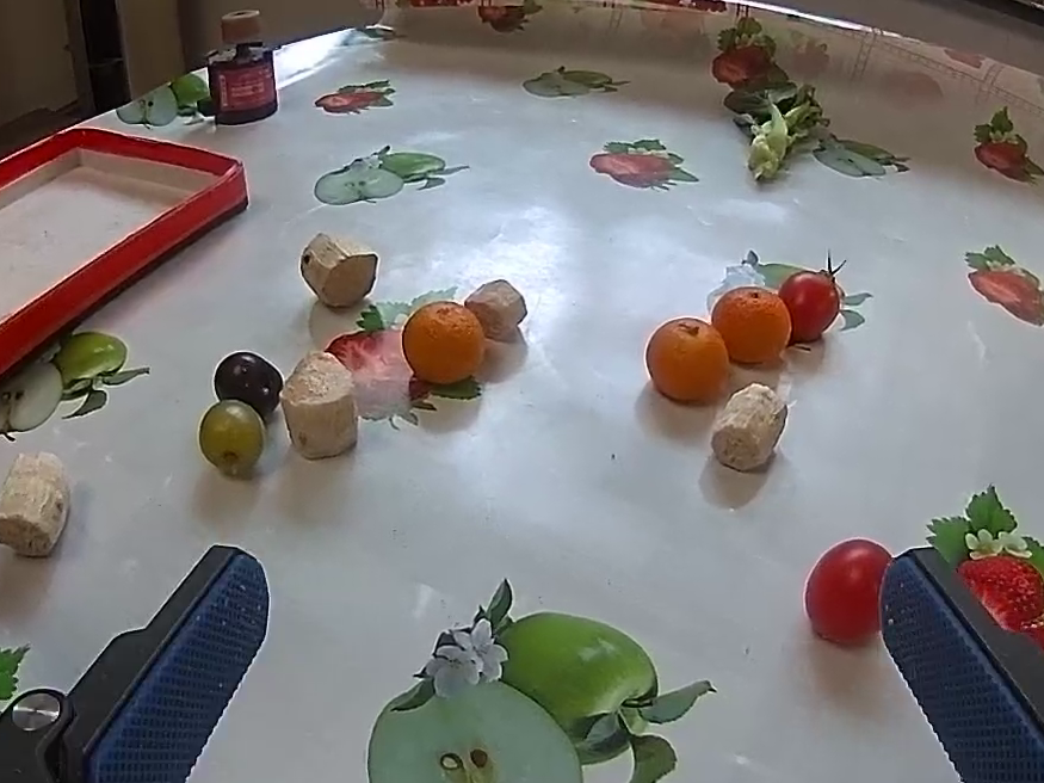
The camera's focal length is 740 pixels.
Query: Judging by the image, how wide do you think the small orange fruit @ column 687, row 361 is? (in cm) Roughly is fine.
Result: 3 cm.
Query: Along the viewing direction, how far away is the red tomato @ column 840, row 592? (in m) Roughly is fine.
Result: 0.20 m.
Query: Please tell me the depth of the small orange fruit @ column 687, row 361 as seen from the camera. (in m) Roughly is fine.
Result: 0.29 m.
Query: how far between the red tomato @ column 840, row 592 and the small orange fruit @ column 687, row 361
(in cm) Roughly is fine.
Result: 12 cm.
